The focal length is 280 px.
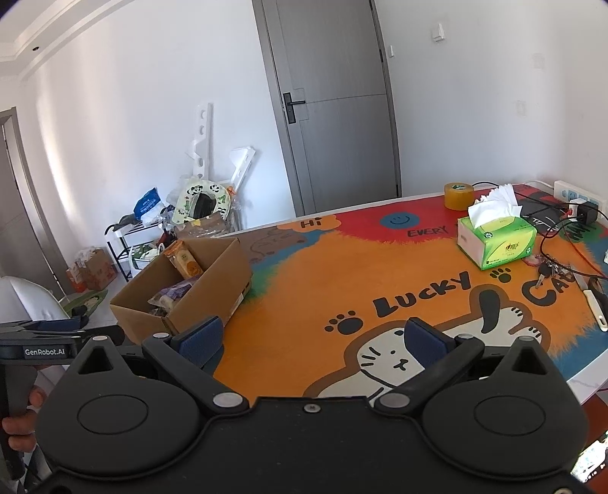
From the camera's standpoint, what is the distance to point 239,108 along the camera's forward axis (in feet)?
5.850

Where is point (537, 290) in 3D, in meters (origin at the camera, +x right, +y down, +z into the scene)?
(0.363, 0.063, 0.350)

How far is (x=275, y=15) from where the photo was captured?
4.836ft

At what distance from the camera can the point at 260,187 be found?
6.811 feet

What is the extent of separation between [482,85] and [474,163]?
36.5 centimetres

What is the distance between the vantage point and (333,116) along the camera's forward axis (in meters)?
1.885

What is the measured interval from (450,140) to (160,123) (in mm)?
1936

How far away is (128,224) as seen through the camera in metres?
1.955

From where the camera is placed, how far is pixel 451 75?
101.0 centimetres

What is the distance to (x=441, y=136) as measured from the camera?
4.306ft

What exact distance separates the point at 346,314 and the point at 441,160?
1.319 m

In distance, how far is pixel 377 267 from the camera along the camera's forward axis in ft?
1.634

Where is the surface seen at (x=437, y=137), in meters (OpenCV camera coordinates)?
(0.683, -0.616, 1.353)

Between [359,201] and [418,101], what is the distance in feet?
3.112

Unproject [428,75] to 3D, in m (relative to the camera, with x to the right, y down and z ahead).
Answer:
(0.619, -0.934, 1.220)

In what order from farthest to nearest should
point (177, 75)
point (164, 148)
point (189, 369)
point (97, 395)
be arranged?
point (164, 148) → point (177, 75) → point (189, 369) → point (97, 395)

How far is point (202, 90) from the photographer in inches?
66.25

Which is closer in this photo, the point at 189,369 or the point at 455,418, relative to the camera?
the point at 455,418

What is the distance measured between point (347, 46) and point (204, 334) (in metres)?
2.143

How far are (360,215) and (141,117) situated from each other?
6.415ft

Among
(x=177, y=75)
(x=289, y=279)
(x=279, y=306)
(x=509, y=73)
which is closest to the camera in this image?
(x=279, y=306)

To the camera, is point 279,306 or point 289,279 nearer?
point 279,306

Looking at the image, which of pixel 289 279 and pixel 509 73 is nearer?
pixel 289 279
